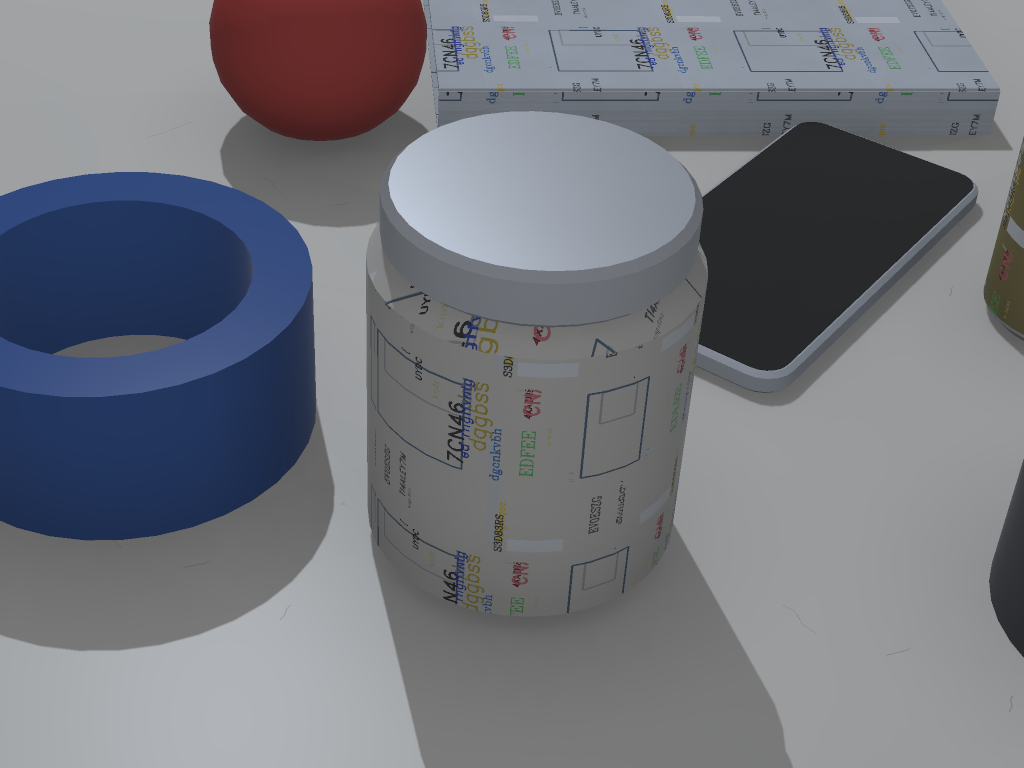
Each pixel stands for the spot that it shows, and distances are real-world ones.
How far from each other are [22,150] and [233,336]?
205mm

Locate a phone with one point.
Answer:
(812,247)

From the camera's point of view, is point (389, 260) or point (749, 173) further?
point (749, 173)

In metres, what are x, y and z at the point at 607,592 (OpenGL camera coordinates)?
(0.024, -0.052, -0.423)

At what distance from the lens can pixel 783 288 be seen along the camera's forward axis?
0.538m

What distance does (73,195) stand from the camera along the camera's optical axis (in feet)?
1.598

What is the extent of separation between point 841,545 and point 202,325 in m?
0.200

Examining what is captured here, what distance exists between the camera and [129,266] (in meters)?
0.500

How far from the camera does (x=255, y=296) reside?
0.451 metres

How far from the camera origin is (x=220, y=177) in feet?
1.939

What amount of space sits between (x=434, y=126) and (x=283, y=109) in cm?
6.8

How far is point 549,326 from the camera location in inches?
14.59

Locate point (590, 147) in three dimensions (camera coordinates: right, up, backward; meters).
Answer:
(0.019, 0.057, -0.406)

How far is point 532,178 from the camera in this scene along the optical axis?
39.3 centimetres

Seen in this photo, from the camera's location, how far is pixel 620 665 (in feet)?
1.367

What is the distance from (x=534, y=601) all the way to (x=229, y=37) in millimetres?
257
